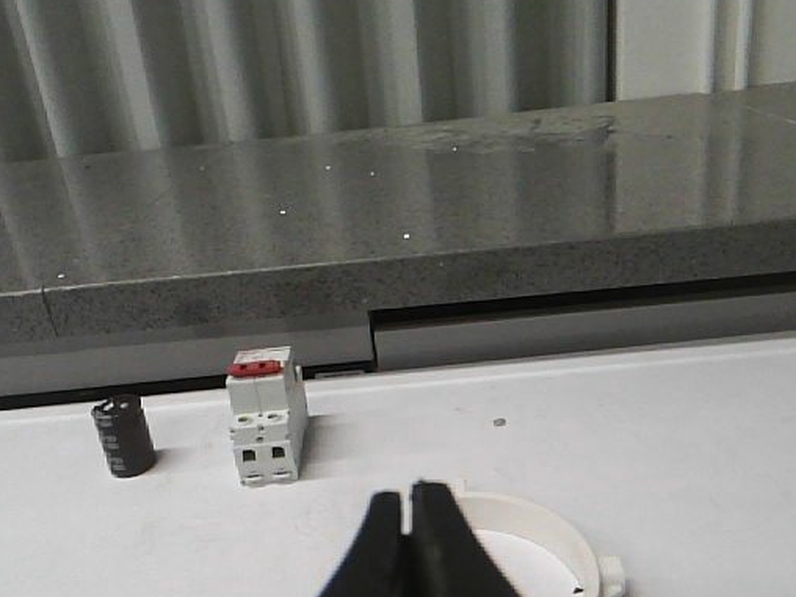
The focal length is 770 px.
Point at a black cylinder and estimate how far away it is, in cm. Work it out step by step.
Pixel: (124, 436)
Edges: (113, 397), (136, 475)
Size in pixels = √((136 - 113)² + (475 - 397)²) = 81 px
Real size ≈ 5.3 cm
Distance from the camera = focal length × real size / size in pixels = 770 × 5.3 / 81 = 50.4 cm
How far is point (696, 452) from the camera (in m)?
0.464
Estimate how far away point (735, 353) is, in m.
0.572
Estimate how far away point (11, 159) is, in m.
1.110
